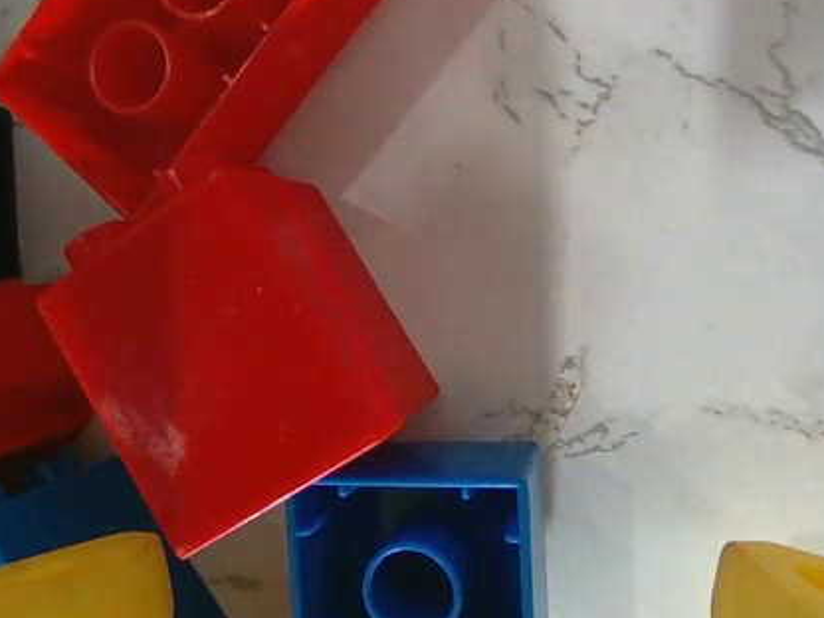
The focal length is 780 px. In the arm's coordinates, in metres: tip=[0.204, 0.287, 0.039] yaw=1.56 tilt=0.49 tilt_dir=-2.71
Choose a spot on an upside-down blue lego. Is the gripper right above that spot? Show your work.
Upside-down blue lego: pixel (420, 577)
Where the gripper would land: (455, 557)
Error right in the picture ≈ -0.006 m
Error up in the picture ≈ -0.006 m
Picture right, in the arm's axes = (cos(yaw), sin(yaw)) = (cos(1.56), sin(1.56)) = (0.011, 1.000)
Picture up, in the arm's axes = (-sin(yaw), cos(yaw)) = (-1.000, 0.011)
Move = error right * picture right + error up * picture up = -0.006 * (0.011, 1.000) + (-0.006) * (-1.000, 0.011) = (0.006, -0.006) m
Target = tip + move = (0.204, 0.287) + (0.006, -0.006) = (0.210, 0.281) m
Distance to move = sqrt(0.006^2 + (-0.006)^2) = 0.008 m
Lined up (within 0.02 m)? 0.008 < 0.02, so yes
